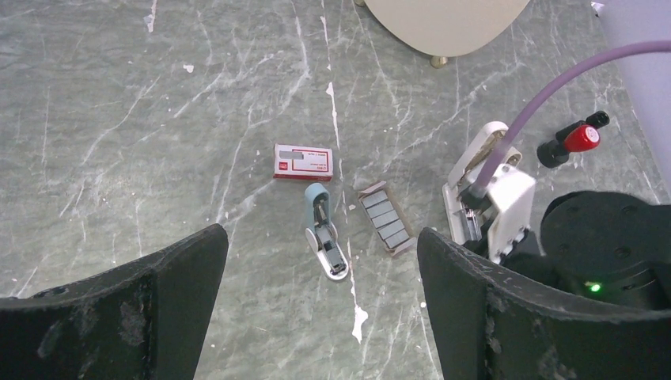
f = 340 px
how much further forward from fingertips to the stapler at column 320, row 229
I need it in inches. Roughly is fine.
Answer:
5 inches from the fingertips.
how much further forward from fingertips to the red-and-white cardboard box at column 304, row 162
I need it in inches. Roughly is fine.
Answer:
8 inches from the fingertips.
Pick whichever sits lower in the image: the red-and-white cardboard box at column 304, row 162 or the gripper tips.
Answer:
The gripper tips are lower in the image.
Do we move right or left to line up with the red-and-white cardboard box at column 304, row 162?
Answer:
From what I can see, left.
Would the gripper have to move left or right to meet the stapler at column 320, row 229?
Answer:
Left!
